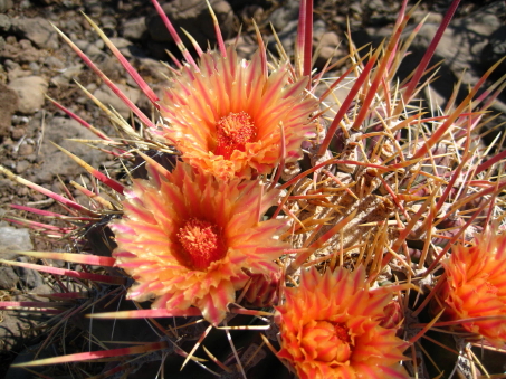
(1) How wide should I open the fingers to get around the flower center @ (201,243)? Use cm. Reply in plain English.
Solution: The width across the flower center @ (201,243) works out to 1.7 centimeters.
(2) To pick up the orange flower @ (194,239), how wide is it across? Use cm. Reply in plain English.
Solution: Side to side, the width of the orange flower @ (194,239) is about 5.5 centimeters.
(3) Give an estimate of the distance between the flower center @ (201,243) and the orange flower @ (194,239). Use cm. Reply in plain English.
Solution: The actual distance between the flower center @ (201,243) and the orange flower @ (194,239) is close to 0.3 centimeters.
